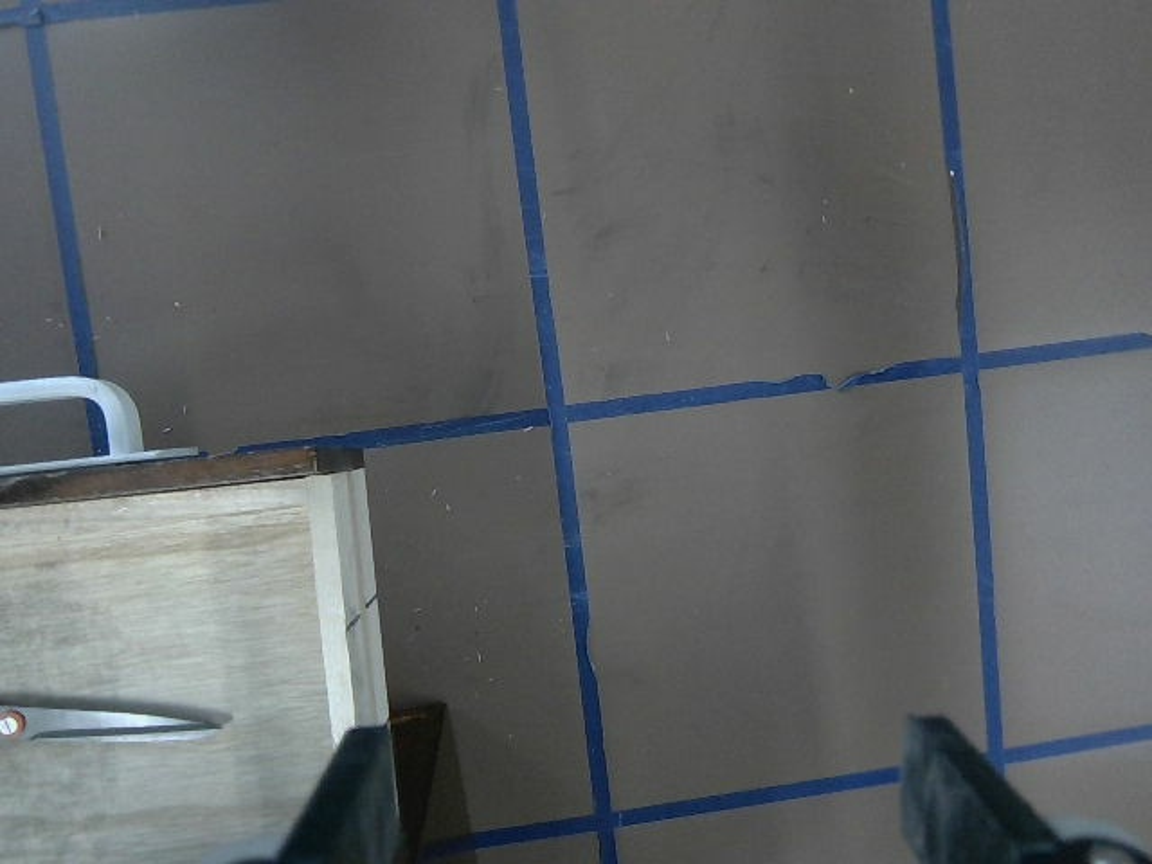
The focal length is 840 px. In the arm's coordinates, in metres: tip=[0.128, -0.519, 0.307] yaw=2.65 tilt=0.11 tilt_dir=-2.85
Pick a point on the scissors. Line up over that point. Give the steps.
Scissors: pixel (22, 724)
Where the gripper would land: (564, 523)
Gap right in the picture ≈ -0.223 m
Gap up in the picture ≈ -0.057 m
Picture right, in the arm's axes = (cos(yaw), sin(yaw)) = (cos(2.65), sin(2.65)) = (-0.882, 0.472)
Picture up, in the arm's axes = (-sin(yaw), cos(yaw)) = (-0.472, -0.882)
Move = gap right × picture right + gap up × picture up = -0.223 × (-0.882, 0.472) + (-0.057) × (-0.472, -0.882) = (0.224, -0.055) m
Target = tip + move = (0.128, -0.519) + (0.224, -0.055) = (0.352, -0.574) m
Distance to move = √(0.224² + (-0.055)²) = 0.231 m
Lined up to begin with (within 0.02 m)? 0.231 ≥ 0.02, so no
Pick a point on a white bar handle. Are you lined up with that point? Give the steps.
White bar handle: pixel (121, 418)
Where the gripper would land: (564, 523)
Gap right in the picture ≈ -0.168 m
Gap up in the picture ≈ 0.064 m
Picture right, in the arm's axes = (cos(yaw), sin(yaw)) = (cos(2.65), sin(2.65)) = (-0.882, 0.472)
Picture up, in the arm's axes = (-sin(yaw), cos(yaw)) = (-0.472, -0.882)
Move = gap right × picture right + gap up × picture up = -0.168 × (-0.882, 0.472) + 0.064 × (-0.472, -0.882) = (0.118, -0.136) m
Target = tip + move = (0.128, -0.519) + (0.118, -0.136) = (0.246, -0.655) m
Distance to move = √(0.118² + (-0.136)²) = 0.180 m
Lined up (within 0.02 m)? 0.180 ≥ 0.02, so no
